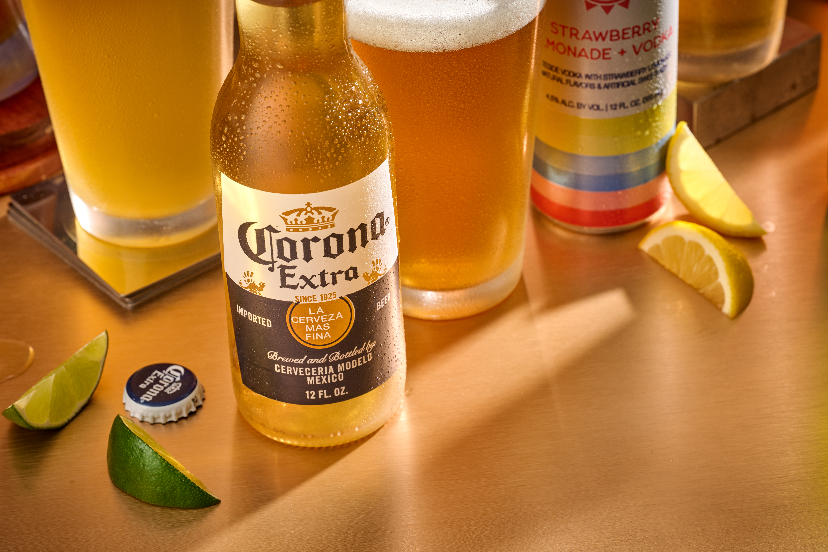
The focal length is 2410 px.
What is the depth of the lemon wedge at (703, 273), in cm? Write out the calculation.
Edges: (653, 228), (749, 302)
True span ≈ 4.5 cm
Span in the image = sqrt((749 - 653)^2 + (302 - 228)^2) = 121 px
Distance from the camera = focal length * true span / span in the image = 2410 * 4.5 / 121 = 89.6 cm
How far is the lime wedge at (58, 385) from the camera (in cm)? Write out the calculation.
Edges: (4, 417), (106, 331)
True span ≈ 4.7 cm
Span in the image = sqrt((106 - 4)^2 + (417 - 331)^2) = 133 px
Distance from the camera = focal length * true span / span in the image = 2410 * 4.7 / 133 = 85.2 cm
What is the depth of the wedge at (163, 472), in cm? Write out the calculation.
Edges: (117, 414), (217, 504)
True span ≈ 4.6 cm
Span in the image = sqrt((217 - 117)^2 + (504 - 414)^2) = 135 px
Distance from the camera = focal length * true span / span in the image = 2410 * 4.6 / 135 = 82.1 cm
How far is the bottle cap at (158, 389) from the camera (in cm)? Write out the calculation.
Edges: (123, 394), (204, 394)
True span ≈ 2.9 cm
Span in the image = 204 - 123 = 81 px
Distance from the camera = focal length * true span / span in the image = 2410 * 2.9 / 81 = 86.3 cm
